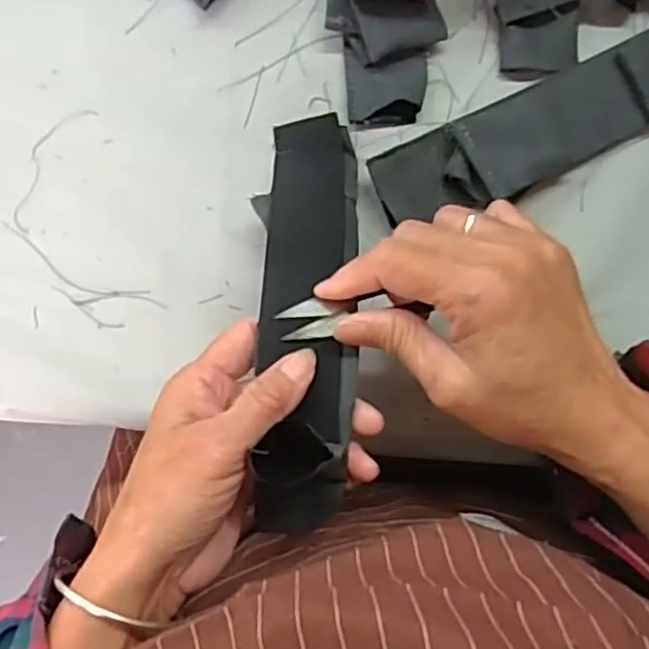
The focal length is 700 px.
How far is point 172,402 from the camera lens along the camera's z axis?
11.70 inches

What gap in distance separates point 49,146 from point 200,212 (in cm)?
9.4

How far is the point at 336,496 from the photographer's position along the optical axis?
12.55 inches

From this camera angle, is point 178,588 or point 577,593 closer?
point 577,593

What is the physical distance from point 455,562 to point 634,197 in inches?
9.18

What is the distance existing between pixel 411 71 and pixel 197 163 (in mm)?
128

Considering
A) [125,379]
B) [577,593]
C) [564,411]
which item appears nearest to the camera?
[577,593]

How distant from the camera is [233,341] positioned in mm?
320

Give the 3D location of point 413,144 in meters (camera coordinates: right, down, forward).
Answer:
(0.047, -0.096, 0.374)

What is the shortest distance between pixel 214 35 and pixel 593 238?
238 millimetres

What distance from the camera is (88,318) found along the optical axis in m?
0.381

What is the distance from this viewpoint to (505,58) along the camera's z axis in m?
0.387

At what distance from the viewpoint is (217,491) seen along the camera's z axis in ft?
0.909

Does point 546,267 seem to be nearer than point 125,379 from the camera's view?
Yes

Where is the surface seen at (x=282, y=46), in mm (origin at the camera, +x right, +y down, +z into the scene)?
(-24, -156, 392)

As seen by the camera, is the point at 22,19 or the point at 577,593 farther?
the point at 22,19

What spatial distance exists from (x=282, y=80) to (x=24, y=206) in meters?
0.160

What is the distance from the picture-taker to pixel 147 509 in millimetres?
273

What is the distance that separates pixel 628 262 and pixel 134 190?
0.899ft

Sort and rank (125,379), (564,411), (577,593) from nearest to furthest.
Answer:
(577,593), (564,411), (125,379)

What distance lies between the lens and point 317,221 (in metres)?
0.338

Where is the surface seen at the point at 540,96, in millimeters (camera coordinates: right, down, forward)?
(115, -122, 377)

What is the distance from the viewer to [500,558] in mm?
264
